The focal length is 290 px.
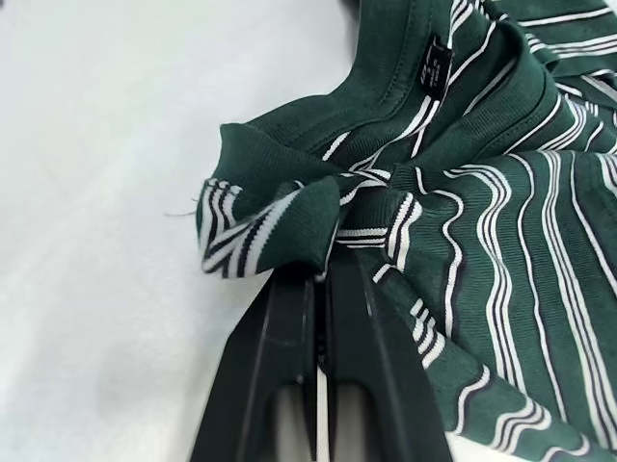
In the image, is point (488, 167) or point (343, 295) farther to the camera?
point (488, 167)

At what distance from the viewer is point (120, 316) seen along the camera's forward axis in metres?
0.11

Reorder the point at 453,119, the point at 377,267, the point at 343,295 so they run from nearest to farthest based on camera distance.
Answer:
the point at 343,295 → the point at 377,267 → the point at 453,119

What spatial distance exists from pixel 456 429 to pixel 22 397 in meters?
0.15

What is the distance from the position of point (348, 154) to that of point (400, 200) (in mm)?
31

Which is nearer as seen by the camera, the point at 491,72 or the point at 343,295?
the point at 343,295

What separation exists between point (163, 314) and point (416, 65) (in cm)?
15.5

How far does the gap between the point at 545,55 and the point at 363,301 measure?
18.7 cm

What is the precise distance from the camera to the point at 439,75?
0.14 metres

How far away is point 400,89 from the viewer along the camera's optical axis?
137mm

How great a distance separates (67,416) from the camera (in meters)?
0.10

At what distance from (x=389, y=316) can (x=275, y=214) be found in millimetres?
34

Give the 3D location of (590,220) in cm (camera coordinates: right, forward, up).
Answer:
(13.6, 14.1, 1.2)

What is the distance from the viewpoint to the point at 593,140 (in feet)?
0.49

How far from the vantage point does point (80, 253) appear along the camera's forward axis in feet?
0.36

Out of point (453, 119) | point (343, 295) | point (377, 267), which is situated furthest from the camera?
point (453, 119)

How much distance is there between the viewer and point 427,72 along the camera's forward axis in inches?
5.42

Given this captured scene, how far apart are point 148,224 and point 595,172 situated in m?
0.21

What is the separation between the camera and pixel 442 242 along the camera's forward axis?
11.1 centimetres

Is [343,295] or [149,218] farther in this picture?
[149,218]

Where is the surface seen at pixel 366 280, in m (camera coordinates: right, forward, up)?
(0.013, 0.066, -0.008)

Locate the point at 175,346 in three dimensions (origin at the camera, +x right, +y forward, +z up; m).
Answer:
(-0.050, 0.109, -0.038)

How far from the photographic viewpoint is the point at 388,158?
0.414 ft
